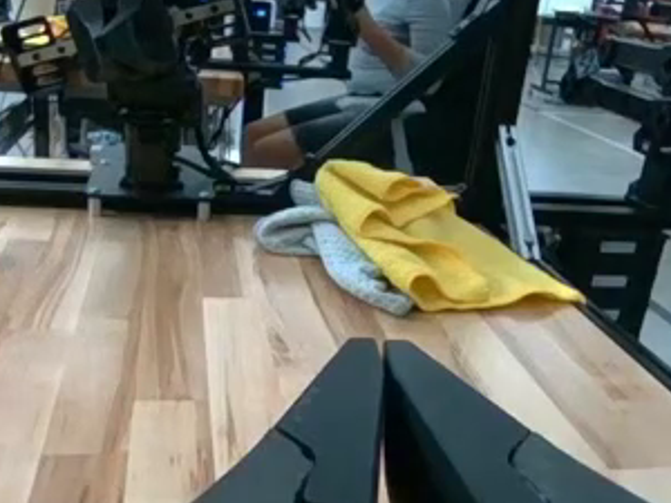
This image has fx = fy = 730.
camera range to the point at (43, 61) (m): 0.684
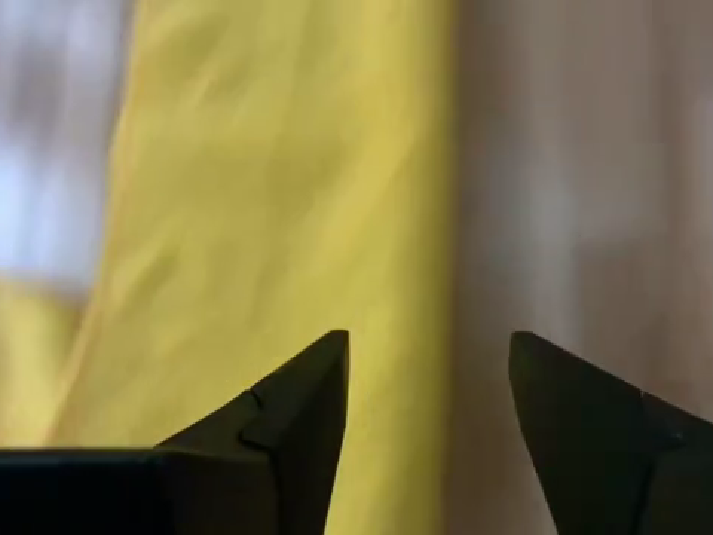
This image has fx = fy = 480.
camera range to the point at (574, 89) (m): 0.168
